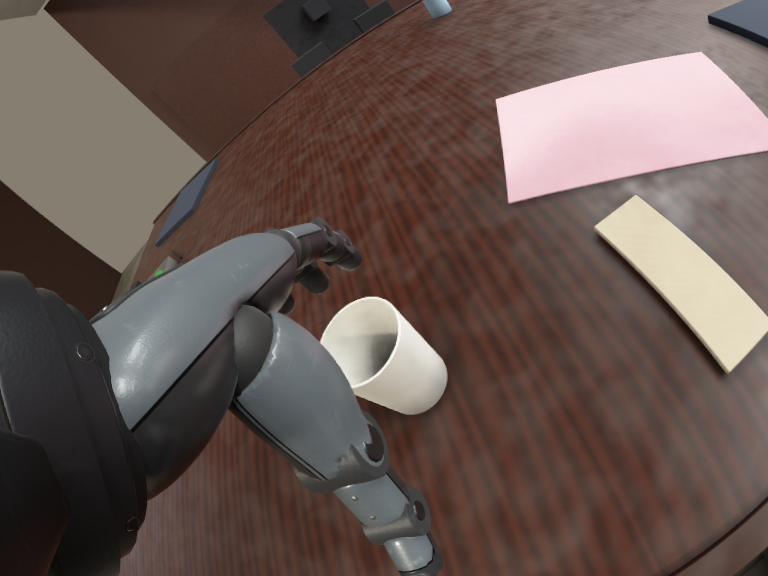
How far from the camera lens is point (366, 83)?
0.861 meters

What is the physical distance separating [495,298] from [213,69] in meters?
4.005

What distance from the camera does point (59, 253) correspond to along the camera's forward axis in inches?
165.10

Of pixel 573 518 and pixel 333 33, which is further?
pixel 333 33

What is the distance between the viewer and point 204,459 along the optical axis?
432mm

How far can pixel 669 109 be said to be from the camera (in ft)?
1.009

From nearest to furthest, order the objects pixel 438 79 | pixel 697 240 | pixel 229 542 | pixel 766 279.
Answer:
pixel 766 279, pixel 697 240, pixel 229 542, pixel 438 79

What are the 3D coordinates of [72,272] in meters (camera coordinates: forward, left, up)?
(4.314, 4.975, 0.248)

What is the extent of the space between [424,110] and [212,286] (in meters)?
0.624

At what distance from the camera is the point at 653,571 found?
5.50 inches

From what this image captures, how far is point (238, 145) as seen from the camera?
1.288 m

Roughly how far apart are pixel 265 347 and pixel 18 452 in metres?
0.066

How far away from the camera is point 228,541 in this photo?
334 mm

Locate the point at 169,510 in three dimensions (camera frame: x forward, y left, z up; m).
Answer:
(0.417, 0.329, -0.341)

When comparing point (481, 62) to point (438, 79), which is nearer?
point (481, 62)

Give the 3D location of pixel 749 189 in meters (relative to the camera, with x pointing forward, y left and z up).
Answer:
(0.215, -0.354, 0.095)

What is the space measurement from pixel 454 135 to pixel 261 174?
582mm

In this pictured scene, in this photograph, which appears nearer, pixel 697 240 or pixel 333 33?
pixel 697 240

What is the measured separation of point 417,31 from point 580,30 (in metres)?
0.604

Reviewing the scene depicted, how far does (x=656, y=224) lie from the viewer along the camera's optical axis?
10.18 inches

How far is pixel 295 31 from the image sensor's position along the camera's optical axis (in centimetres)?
174.3

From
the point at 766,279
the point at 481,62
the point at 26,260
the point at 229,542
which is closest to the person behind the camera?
the point at 766,279

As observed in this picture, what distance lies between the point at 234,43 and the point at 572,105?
3.820 m
